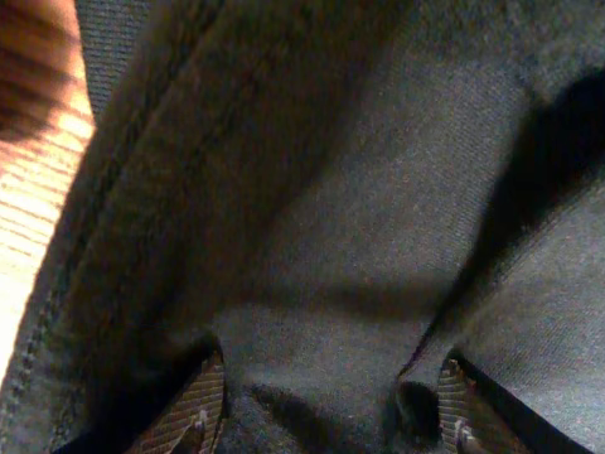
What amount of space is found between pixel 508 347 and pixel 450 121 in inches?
2.18

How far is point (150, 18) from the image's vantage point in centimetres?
7.0

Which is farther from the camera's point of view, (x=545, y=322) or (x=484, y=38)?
(x=545, y=322)

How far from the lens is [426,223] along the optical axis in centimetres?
8.3

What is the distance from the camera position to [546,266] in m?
0.08

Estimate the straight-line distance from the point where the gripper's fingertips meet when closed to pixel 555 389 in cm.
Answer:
5.7

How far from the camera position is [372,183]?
3.17 inches

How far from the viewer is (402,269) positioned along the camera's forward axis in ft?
0.29

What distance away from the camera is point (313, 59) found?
7.2 cm

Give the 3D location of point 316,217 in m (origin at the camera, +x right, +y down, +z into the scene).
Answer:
(0.003, -0.002, 0.084)

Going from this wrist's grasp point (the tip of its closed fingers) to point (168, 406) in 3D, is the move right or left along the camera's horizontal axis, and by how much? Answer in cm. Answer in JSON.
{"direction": "left", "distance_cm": 2.9}

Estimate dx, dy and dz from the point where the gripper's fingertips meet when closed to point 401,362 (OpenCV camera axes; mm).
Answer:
(18, -1, 3)

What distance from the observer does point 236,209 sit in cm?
8.4

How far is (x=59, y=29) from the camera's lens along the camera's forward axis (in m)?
0.07

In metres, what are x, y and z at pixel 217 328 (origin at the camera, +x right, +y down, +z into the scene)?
(-0.019, 0.023, 0.095)

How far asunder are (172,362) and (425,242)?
0.06 meters

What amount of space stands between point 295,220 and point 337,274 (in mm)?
15

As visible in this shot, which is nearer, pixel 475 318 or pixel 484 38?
pixel 484 38

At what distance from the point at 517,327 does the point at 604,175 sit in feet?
0.12

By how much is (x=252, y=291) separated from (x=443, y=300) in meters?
0.04

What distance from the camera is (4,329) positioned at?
0.10 meters

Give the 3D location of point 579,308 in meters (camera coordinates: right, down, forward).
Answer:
(0.063, 0.019, 0.088)
